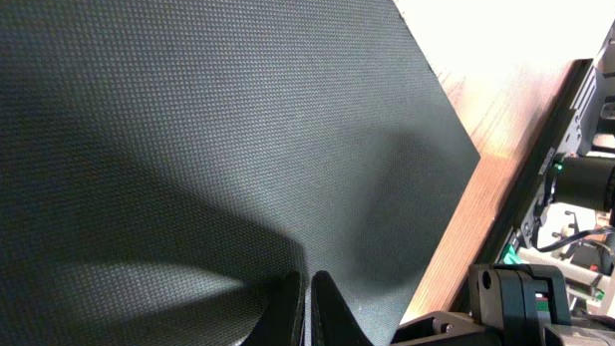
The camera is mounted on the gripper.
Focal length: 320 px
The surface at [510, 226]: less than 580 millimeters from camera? yep
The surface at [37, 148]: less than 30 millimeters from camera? nope
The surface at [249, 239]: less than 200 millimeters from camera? yep
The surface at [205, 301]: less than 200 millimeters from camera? yep
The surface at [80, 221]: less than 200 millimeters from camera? yep
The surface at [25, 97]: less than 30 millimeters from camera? nope
